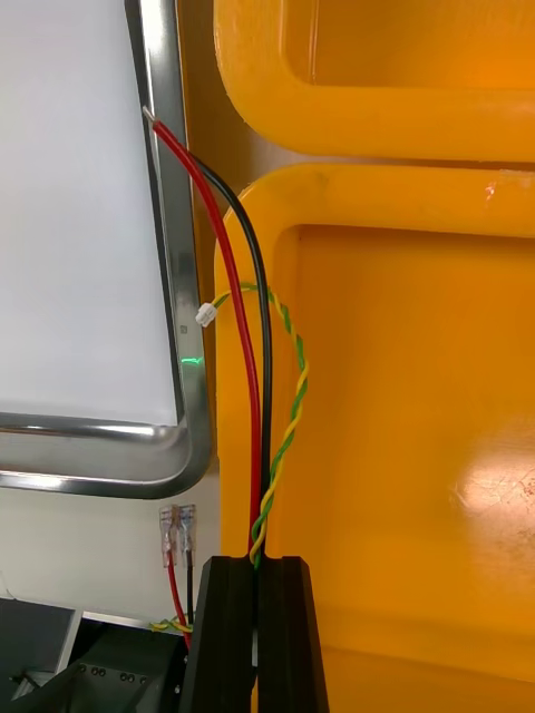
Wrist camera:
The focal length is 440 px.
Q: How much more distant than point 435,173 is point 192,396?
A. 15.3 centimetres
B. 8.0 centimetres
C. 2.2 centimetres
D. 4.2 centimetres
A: B
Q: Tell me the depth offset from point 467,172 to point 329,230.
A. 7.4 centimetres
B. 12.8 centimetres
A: A
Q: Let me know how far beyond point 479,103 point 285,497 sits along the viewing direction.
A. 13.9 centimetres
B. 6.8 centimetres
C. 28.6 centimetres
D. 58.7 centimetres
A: A
